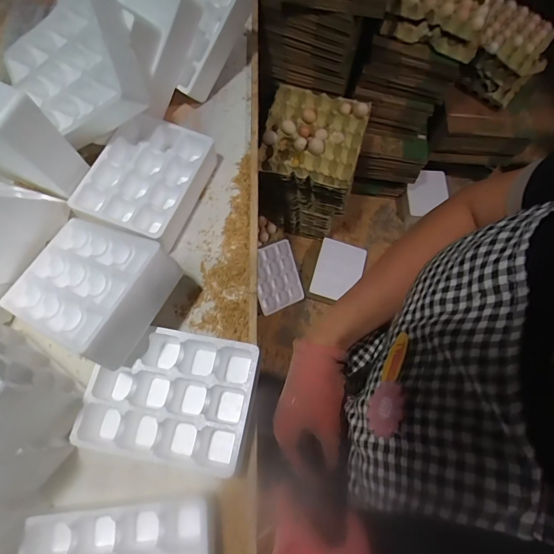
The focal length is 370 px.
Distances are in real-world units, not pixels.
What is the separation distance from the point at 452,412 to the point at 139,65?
0.71 meters

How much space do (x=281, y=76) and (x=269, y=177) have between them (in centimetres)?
30.2

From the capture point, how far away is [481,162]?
1557 mm

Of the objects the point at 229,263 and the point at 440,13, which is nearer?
the point at 229,263

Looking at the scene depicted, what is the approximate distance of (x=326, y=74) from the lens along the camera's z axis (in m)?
1.11

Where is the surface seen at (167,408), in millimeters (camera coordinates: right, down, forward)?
(-159, 191, 539)

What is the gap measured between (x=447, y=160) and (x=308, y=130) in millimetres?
742

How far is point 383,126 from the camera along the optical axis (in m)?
1.33

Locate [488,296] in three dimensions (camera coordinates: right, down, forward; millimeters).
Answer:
(133, 12, 234)

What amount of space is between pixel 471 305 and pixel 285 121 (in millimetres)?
984

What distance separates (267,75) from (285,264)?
0.63m

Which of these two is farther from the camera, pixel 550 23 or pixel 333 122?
pixel 550 23

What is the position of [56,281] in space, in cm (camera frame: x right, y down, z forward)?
(-35.1, 0.7, 59.2)

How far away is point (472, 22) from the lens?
3.438 ft

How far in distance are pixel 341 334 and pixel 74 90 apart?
0.60 m

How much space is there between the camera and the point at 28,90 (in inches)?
26.50

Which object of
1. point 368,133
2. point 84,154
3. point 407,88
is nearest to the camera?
point 84,154

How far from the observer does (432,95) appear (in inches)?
49.03

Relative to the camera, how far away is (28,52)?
2.164 ft

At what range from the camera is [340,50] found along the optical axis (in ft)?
3.48

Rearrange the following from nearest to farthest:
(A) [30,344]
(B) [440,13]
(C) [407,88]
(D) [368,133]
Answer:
(A) [30,344] → (B) [440,13] → (C) [407,88] → (D) [368,133]

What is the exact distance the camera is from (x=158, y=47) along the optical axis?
0.68 metres

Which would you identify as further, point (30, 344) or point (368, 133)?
point (368, 133)
